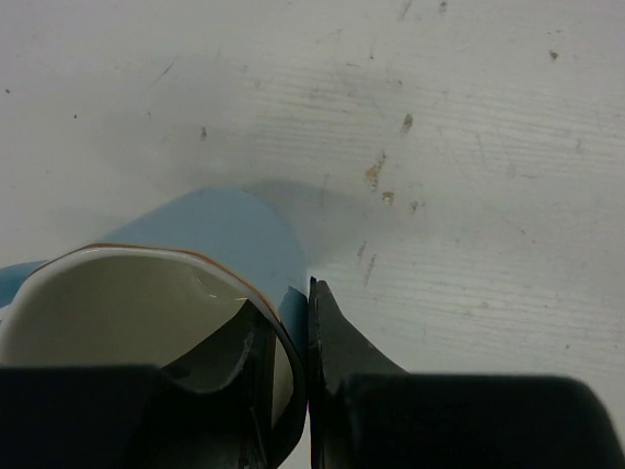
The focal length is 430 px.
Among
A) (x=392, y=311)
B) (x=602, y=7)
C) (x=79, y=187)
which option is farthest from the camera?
(x=79, y=187)

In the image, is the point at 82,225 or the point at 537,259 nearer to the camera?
the point at 537,259

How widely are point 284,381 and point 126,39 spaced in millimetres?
204

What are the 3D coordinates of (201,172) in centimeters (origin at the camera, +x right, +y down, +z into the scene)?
(-6.2, -3.4, 23.9)

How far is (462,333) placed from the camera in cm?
23.1

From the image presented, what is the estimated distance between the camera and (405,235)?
224 mm

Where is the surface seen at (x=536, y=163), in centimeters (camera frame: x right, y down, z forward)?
(10.8, -3.4, 20.3)

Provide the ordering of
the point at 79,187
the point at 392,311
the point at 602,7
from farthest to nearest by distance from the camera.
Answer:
the point at 79,187, the point at 392,311, the point at 602,7

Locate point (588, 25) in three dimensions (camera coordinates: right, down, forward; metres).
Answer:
(0.122, -0.092, 0.186)

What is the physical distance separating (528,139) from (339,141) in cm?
9.1

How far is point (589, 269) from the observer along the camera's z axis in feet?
0.688

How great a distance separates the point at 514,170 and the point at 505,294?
64 mm

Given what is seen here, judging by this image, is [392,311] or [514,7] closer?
[514,7]

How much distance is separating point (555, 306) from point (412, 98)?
12.9 cm

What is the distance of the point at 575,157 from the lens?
0.199m

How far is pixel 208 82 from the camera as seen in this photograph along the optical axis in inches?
8.90

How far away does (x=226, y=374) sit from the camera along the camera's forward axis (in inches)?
2.84

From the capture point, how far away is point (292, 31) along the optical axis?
0.693 feet

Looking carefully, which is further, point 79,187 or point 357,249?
point 79,187

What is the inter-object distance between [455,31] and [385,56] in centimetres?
3.4

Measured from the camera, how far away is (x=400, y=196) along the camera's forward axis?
0.722ft

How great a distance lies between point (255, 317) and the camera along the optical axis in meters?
0.107

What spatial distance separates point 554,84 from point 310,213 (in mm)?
132
